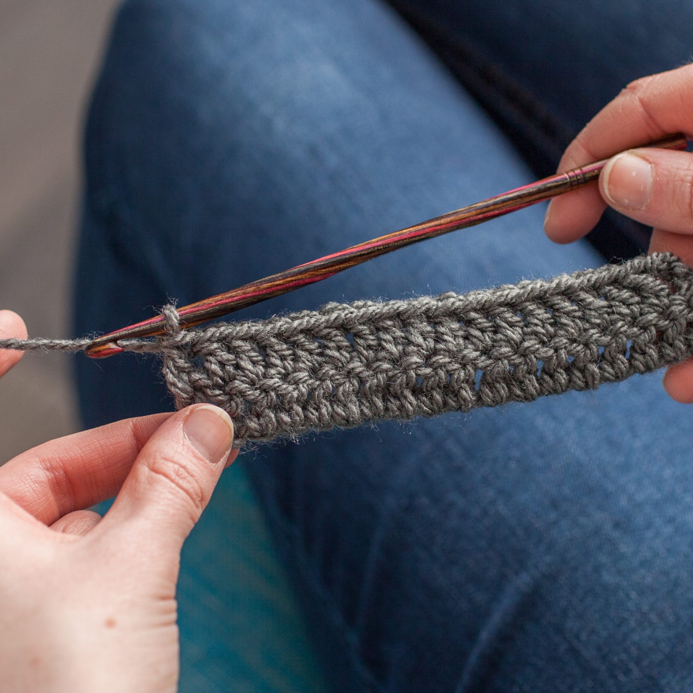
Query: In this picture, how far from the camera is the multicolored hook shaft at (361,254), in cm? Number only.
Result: 17.9
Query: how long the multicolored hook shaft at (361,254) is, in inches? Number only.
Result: 5.9
